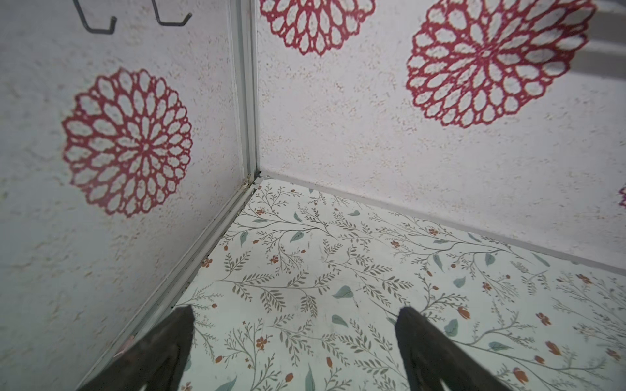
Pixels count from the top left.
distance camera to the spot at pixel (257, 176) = 0.566 m
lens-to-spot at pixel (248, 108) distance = 0.467 m
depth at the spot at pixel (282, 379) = 0.249 m
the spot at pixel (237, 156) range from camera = 0.506 m
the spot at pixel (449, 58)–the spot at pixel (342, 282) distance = 0.364 m
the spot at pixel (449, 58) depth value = 0.339 m
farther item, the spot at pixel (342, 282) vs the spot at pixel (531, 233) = the spot at pixel (531, 233)
